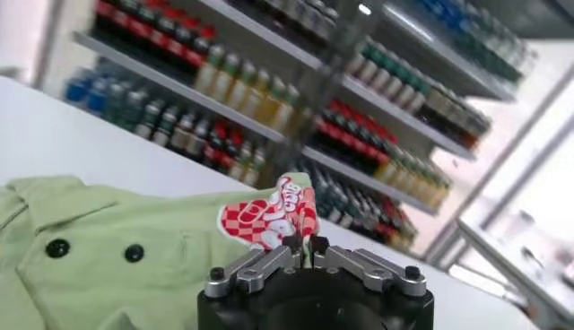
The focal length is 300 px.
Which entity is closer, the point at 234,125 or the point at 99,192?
the point at 99,192

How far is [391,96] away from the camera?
138.2 cm

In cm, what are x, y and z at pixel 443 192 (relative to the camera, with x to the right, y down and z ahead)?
(81.5, 12.9, 155.6)

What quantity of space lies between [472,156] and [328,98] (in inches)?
34.81

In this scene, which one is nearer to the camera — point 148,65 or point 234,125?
point 148,65

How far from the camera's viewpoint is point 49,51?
1011 mm

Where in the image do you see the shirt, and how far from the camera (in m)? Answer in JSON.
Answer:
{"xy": [108, 261], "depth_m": 0.272}

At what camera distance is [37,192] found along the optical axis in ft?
0.950

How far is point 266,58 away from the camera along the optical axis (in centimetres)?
145.3

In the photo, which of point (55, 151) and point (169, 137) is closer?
point (55, 151)

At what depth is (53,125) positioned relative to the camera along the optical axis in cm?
38.9

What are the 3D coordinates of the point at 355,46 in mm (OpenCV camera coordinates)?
(252, -466, 1125)

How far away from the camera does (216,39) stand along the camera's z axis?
4.521ft

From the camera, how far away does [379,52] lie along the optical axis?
1309 millimetres

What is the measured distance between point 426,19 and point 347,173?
2.549 ft

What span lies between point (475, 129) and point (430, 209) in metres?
0.463

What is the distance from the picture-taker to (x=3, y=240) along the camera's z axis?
9.51 inches

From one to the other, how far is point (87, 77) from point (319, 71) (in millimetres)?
929
